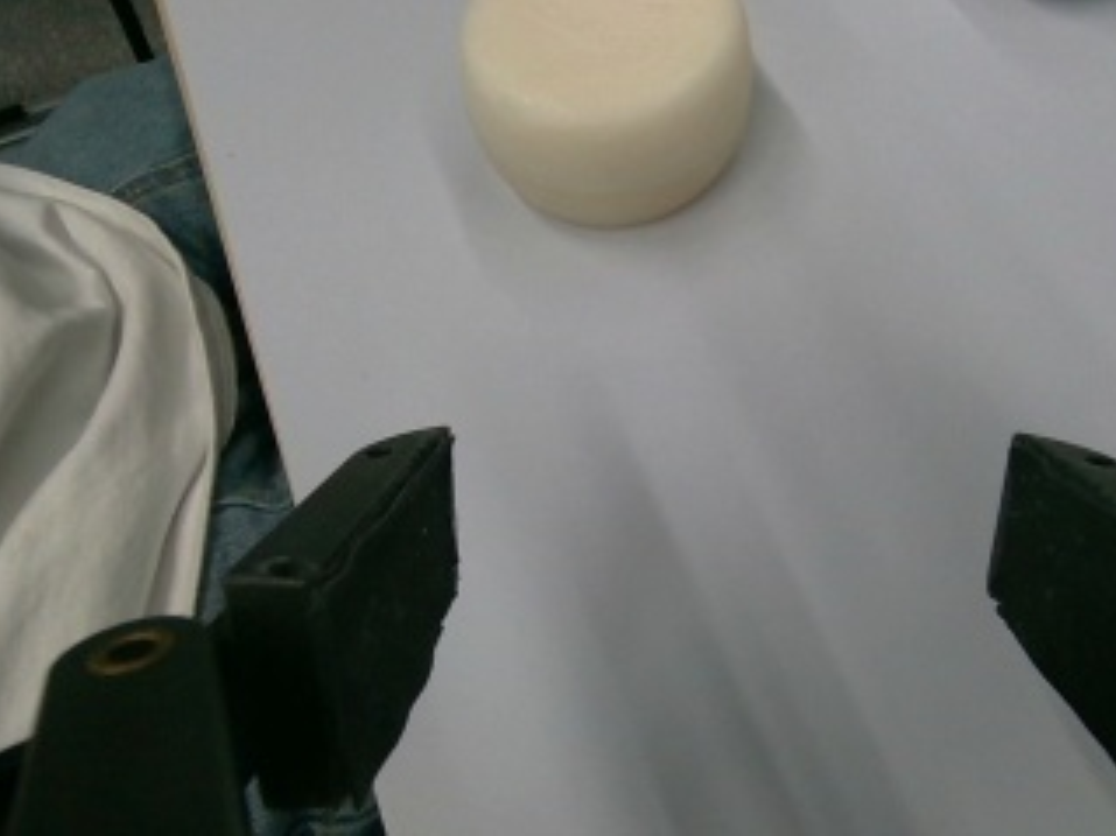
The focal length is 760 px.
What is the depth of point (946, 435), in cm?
15.1
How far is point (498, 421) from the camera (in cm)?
16.1
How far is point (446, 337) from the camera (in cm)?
17.1
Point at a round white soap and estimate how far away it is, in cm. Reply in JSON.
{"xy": [606, 75], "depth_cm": 15.2}
